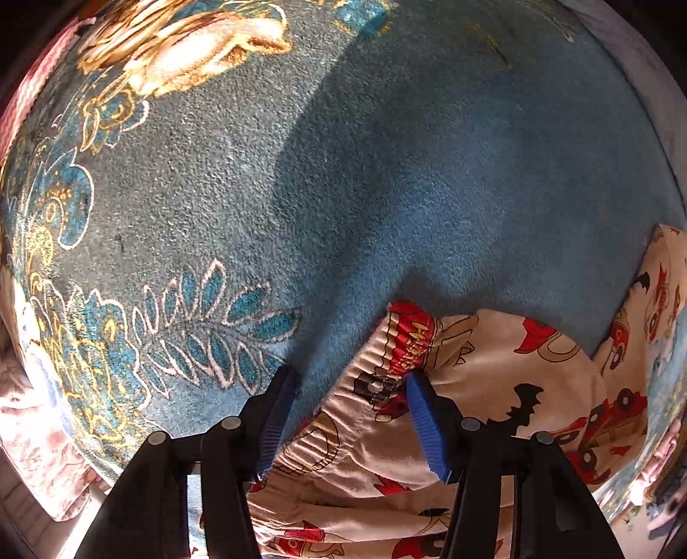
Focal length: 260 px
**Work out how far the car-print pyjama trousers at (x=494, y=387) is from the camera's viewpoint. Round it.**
12 centimeters

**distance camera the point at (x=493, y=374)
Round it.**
12 centimeters

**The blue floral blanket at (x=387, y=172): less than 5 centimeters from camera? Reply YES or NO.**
NO

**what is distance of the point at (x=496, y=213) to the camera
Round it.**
11 centimeters

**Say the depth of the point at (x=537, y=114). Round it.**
10 centimeters

